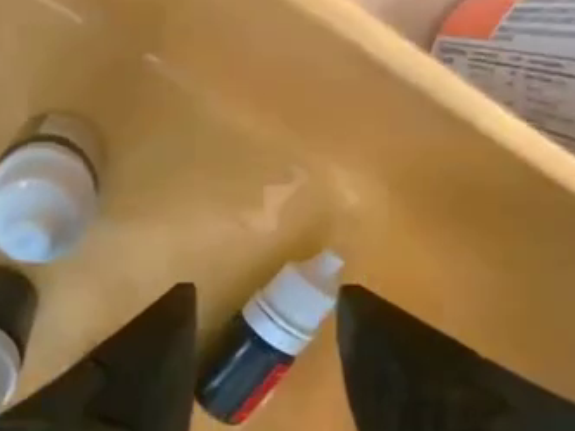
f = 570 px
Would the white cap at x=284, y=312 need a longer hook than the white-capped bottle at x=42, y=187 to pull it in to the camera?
yes

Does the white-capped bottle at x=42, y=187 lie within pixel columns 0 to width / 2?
yes

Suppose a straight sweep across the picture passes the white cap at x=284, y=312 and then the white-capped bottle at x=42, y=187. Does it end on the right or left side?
left

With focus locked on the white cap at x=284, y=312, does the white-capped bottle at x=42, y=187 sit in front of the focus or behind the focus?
in front of the focus

